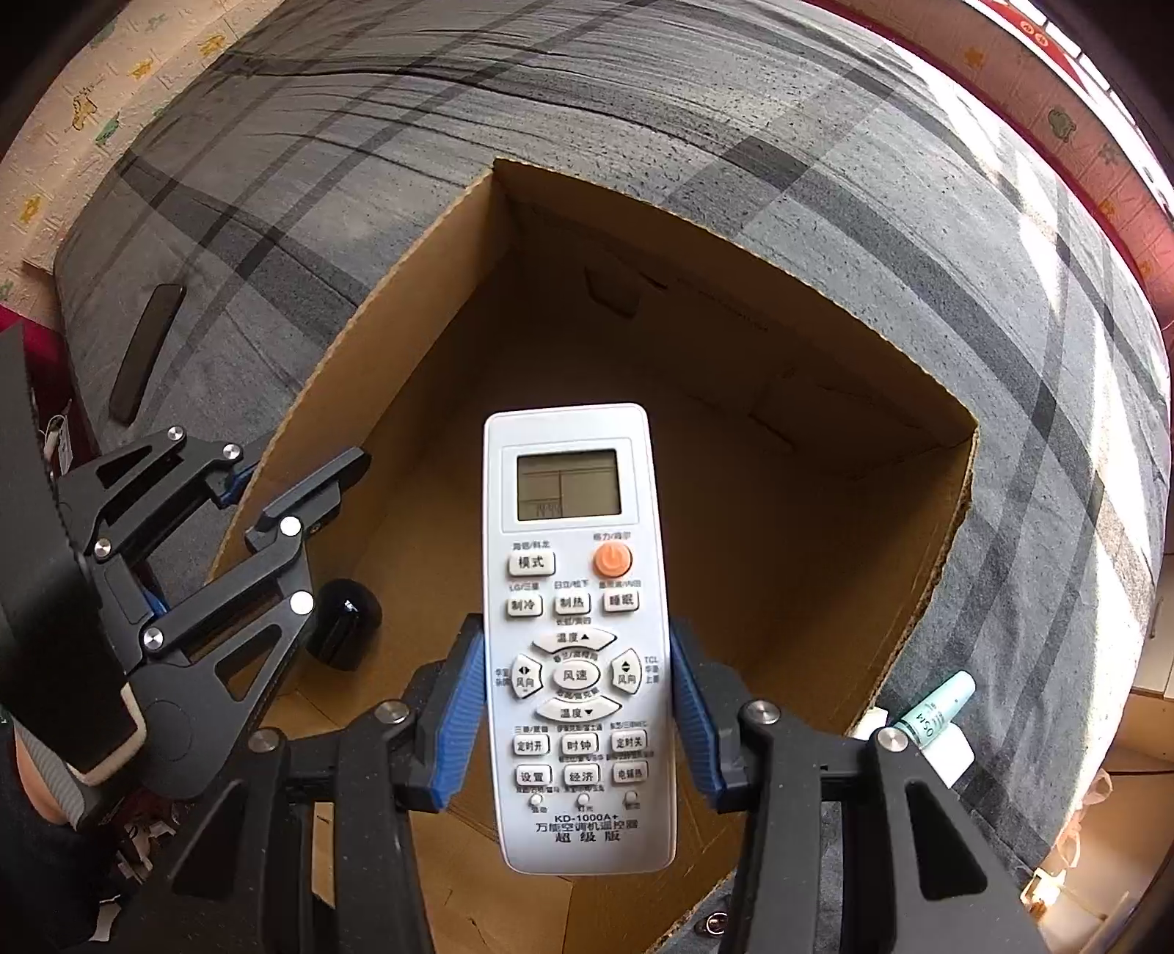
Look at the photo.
need width of the white remote control
Write numbers in words.
Answer:
five centimetres
Could you estimate how far the cardboard box is from the camera? Write numbers in words.
Answer:
twenty-two centimetres
